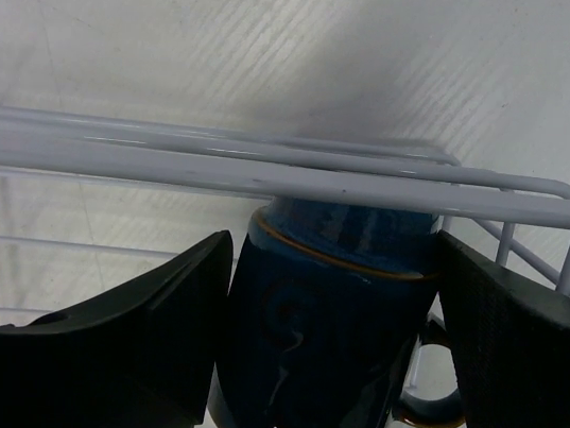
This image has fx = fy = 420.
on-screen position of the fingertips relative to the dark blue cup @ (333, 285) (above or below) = above
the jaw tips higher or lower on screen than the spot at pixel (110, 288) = higher
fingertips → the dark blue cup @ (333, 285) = 41 mm
